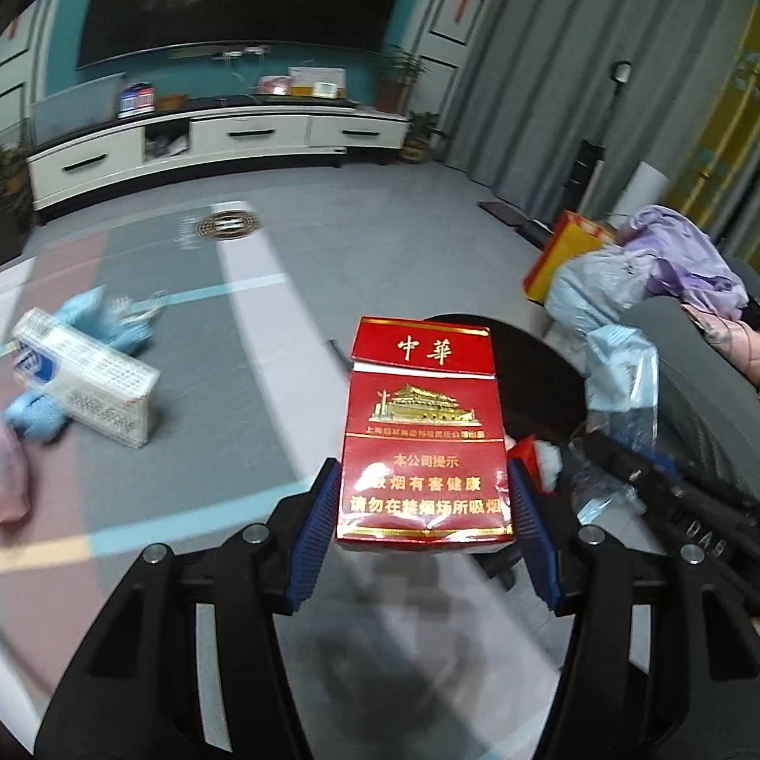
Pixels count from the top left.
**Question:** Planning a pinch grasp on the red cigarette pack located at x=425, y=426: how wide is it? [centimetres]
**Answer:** 5.3cm

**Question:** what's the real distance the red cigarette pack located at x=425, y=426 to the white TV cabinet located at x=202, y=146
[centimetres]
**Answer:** 181.1cm

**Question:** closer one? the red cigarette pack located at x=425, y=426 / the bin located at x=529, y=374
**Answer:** the red cigarette pack

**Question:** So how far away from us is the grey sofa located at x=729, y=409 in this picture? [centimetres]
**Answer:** 48.4cm

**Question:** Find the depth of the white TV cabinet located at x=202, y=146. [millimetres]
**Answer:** 1170mm

